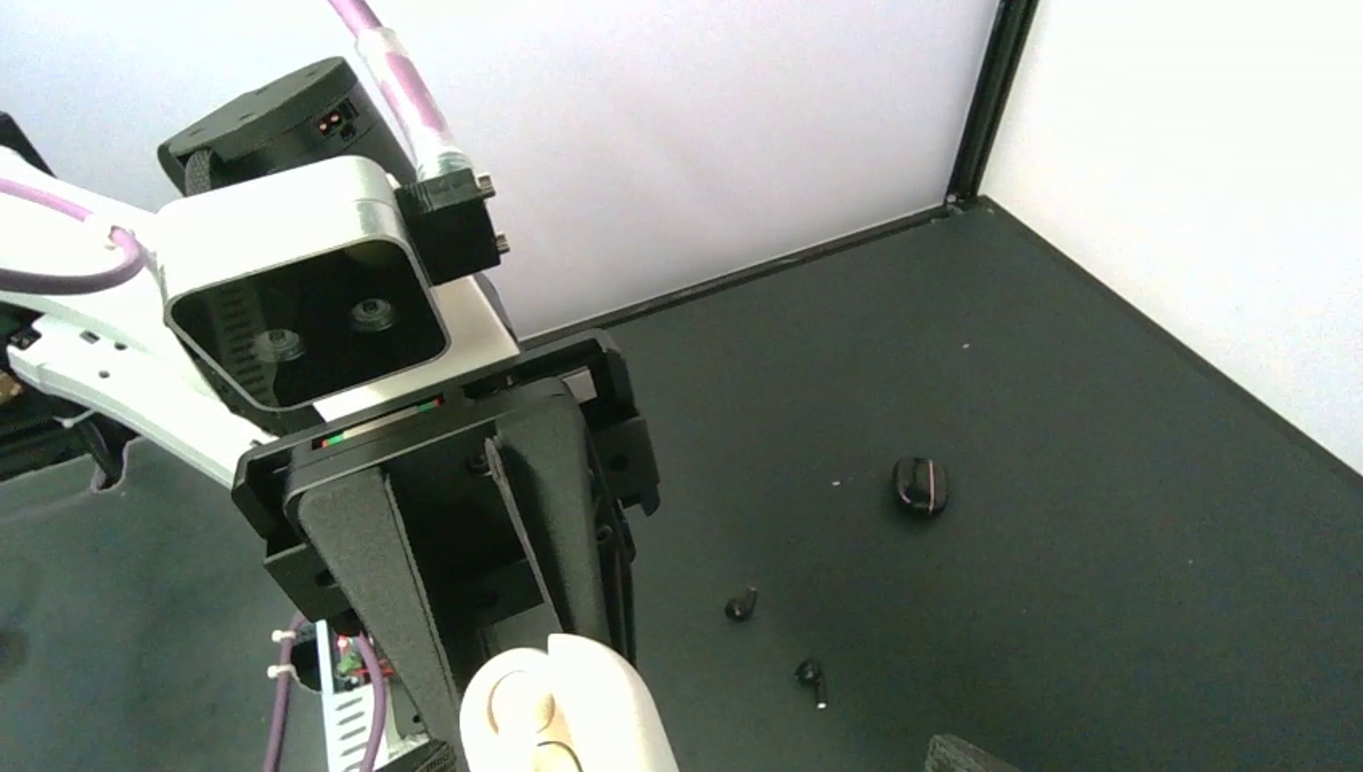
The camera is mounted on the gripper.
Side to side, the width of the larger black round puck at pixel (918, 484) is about 1.8 in.
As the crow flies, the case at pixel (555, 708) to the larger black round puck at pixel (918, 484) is 19.8 in.
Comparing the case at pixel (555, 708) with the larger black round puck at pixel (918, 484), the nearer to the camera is the case.
